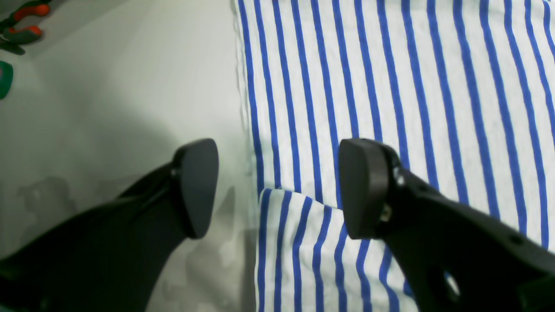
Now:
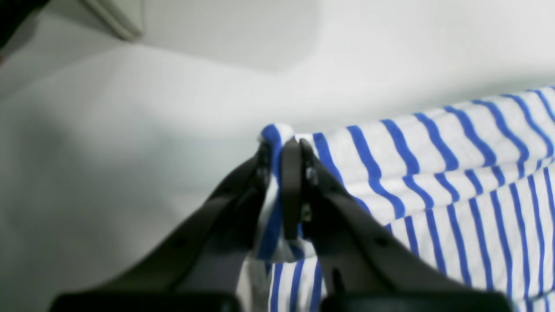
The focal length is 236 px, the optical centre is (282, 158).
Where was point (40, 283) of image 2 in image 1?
[88, 195]
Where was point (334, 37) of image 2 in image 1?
out of view
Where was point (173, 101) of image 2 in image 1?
[195, 36]
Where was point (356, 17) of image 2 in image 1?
out of view
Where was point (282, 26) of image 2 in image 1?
out of view
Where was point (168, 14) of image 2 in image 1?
out of view
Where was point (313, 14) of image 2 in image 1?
out of view
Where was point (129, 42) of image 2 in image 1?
out of view
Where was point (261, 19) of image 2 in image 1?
out of view
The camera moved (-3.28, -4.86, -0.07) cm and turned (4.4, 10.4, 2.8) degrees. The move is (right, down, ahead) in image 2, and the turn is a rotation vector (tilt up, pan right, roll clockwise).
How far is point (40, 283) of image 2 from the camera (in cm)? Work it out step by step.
Match in image 1: (88, 195)
Lens distortion: too large to triangulate
Depth ≈ 22.8 cm
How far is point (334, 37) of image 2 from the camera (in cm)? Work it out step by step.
Match in image 1: out of view, so can't triangulate
Depth ≈ 22.9 cm
